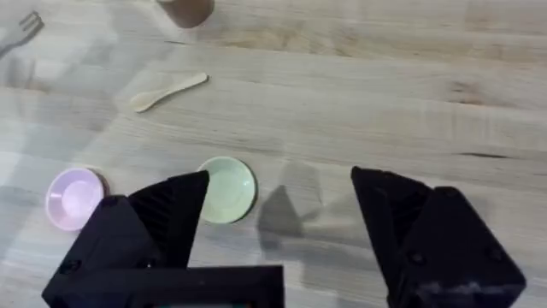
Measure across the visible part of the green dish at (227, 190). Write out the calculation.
True span ≈ 7.9 cm
Edge pixels: (226, 156), (231, 223)
Span in pixels = sqrt((231 - 226)^2 + (223 - 156)^2) = 67 px
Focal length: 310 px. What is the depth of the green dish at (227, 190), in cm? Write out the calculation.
Distance = focal length * true span / span in pixels = 310 * 7.9 / 67 = 36.6 cm
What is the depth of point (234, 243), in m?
0.369
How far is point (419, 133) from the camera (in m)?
0.362
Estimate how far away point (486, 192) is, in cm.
34.2
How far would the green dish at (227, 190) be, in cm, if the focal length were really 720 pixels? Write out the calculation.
Distance = focal length * true span / span in pixels = 720 * 7.9 / 67 = 84.9 cm
